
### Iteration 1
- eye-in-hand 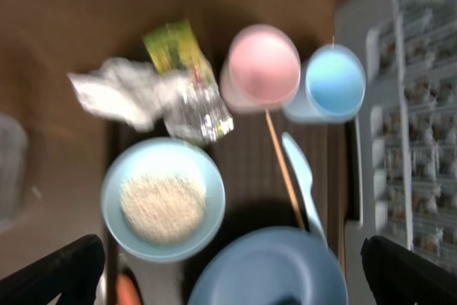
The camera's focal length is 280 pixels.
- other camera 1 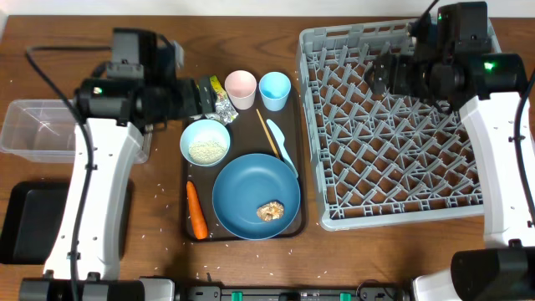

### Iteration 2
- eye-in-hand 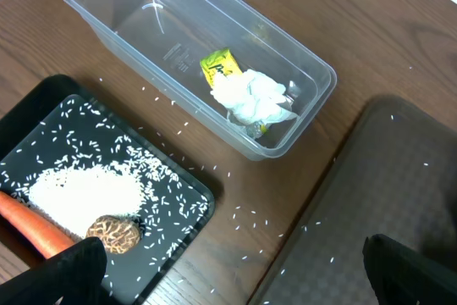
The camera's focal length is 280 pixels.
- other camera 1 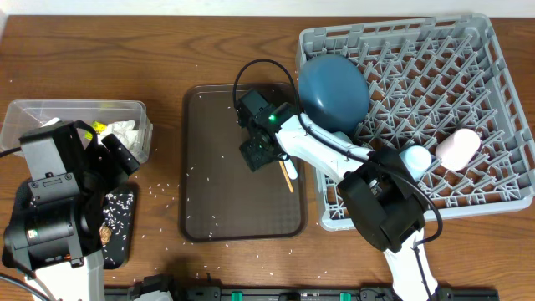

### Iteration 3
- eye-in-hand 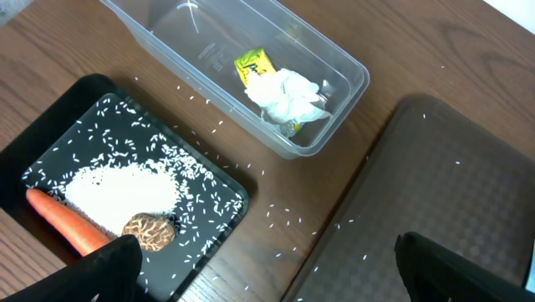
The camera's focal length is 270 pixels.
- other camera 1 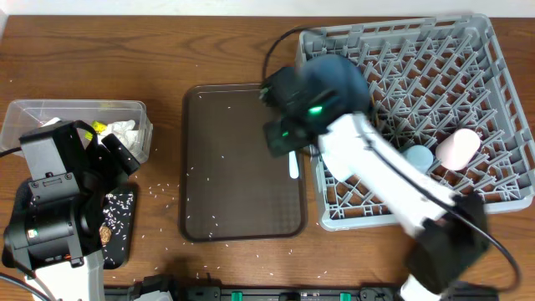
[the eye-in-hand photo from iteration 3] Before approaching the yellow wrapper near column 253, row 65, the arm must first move 0.8 inches left and 0.6 inches up.
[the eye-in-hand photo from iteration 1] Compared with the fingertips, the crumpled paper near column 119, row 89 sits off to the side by 4.7 inches left.
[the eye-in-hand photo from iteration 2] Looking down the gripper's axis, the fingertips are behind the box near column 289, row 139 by 8.0 inches.
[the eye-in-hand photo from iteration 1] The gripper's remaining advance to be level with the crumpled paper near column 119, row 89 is 8.5 inches.
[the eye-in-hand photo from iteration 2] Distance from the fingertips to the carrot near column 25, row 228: 13.3 inches.
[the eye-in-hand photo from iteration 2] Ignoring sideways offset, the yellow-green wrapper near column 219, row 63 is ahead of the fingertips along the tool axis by 12.4 inches.
